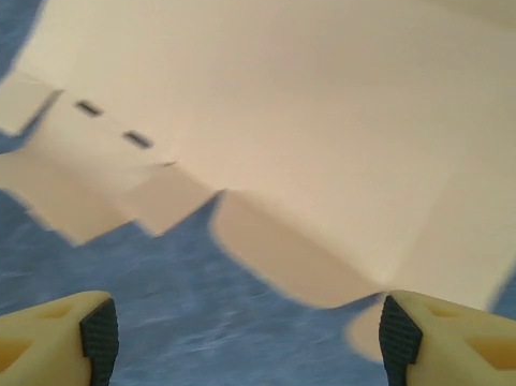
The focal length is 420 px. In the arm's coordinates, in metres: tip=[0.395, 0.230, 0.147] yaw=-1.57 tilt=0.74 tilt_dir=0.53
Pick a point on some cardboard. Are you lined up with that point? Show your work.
Cardboard: at (376, 113)
Spot straight below the gripper: (354, 260)
Gap right in the picture ≈ 0.014 m
Gap up in the picture ≈ 0.075 m
Picture right, in the arm's axes = (cos(yaw), sin(yaw)) = (cos(-1.57), sin(-1.57)) = (0.001, -1.000)
Picture up, in the arm's axes = (-sin(yaw), cos(yaw)) = (1.000, 0.001)
Move = gap right × picture right + gap up × picture up = 0.014 × (0.001, -1.000) + 0.075 × (1.000, 0.001) = (0.075, -0.014) m
Goal = tip + move = (0.395, 0.230) + (0.075, -0.014) = (0.470, 0.216) m
Distance to move = √(0.075² + (-0.014)²) = 0.076 m
Lined up (within 0.02 m)? 0.076 ≥ 0.02, so no
